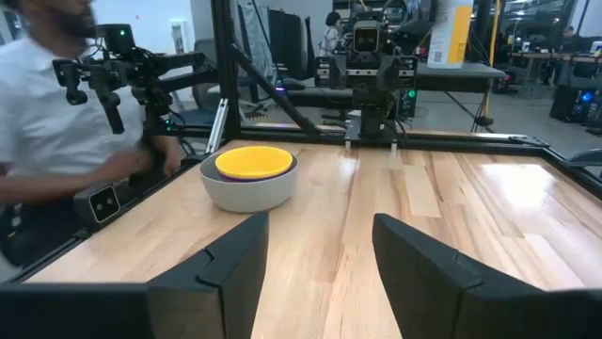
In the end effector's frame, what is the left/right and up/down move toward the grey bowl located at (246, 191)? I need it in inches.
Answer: Left 3 inches, down 5 inches
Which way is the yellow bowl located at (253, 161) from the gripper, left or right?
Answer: Left
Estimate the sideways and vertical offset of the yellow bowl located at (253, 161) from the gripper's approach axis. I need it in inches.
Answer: Left 3 inches, down 4 inches
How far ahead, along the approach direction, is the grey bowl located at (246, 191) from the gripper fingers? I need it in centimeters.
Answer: 31 centimeters
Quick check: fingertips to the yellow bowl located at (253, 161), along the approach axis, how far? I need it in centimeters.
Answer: 38 centimeters
